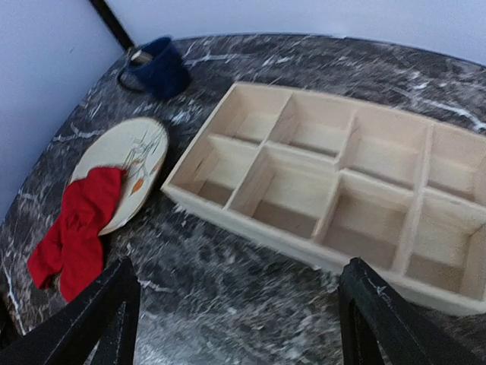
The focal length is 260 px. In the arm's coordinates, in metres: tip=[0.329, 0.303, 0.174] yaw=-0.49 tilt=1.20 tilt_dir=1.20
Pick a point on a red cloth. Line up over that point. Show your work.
Red cloth: at (71, 249)
Going straight down, the gripper lands at: (291, 311)
Error right in the image ≈ -0.287 m
Error up in the image ≈ 0.069 m
Image right, in the arm's axes = (cos(yaw), sin(yaw)) = (cos(-0.49), sin(-0.49)) = (0.882, -0.471)
Image up, in the arm's axes = (-sin(yaw), cos(yaw)) = (0.471, 0.882)
Move = error right · image right + error up · image up = -0.287 · (0.882, -0.471) + 0.069 · (0.471, 0.882) = (-0.221, 0.196) m
Goal = tip + move = (0.329, 0.303) + (-0.221, 0.196) = (0.108, 0.499) m
Distance to move = √((-0.221)² + 0.196²) = 0.295 m
Lined up already (within 0.02 m)? 0.295 ≥ 0.02, so no
